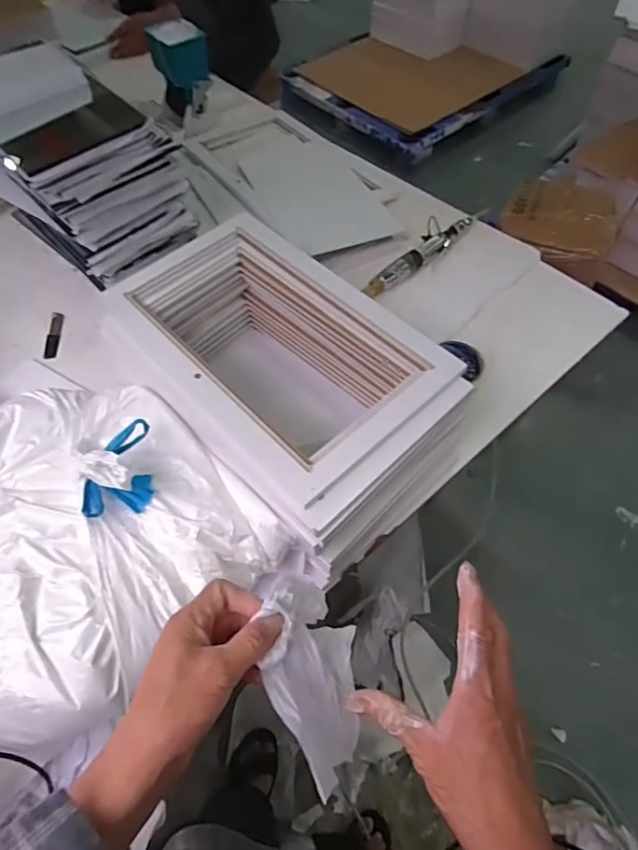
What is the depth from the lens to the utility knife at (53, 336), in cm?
87.5
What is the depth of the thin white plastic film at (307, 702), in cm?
41.2
